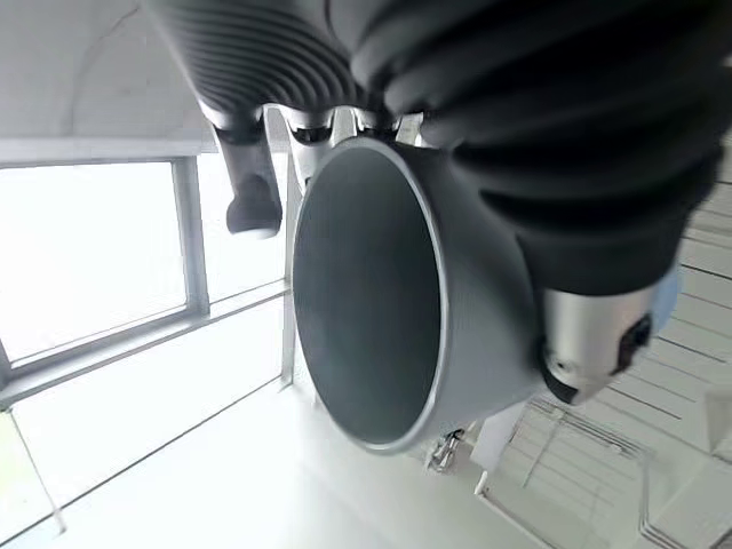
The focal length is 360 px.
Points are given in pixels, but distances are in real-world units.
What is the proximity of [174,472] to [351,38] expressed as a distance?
2.076m

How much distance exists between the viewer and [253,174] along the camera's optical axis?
0.122m

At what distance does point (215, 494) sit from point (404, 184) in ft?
5.882

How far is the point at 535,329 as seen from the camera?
8.5 cm

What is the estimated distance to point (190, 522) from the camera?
4.665 feet

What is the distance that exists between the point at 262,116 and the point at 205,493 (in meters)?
1.828

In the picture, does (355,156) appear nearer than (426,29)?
No

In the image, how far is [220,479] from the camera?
1.604m

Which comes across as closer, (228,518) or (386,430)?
(386,430)

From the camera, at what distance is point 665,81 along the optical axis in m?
0.041

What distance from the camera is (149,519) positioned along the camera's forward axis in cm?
145.8

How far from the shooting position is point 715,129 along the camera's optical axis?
44mm

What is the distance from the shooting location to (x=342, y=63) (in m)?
0.077

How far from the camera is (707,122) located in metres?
0.043

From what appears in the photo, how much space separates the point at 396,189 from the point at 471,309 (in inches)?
2.52

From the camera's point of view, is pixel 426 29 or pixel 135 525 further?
pixel 135 525

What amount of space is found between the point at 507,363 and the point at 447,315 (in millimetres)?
22

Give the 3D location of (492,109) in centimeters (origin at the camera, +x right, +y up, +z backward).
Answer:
(1.8, 2.7, -5.3)

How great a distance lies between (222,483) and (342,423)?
1767 mm

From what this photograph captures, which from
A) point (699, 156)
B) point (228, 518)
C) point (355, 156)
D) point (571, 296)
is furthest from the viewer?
point (228, 518)

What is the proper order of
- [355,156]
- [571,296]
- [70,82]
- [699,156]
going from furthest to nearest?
[70,82] > [355,156] > [571,296] > [699,156]

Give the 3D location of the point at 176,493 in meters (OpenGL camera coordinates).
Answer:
(-0.850, -0.870, -1.564)

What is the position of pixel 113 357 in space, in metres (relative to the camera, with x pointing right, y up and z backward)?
(-1.143, -0.281, -1.592)
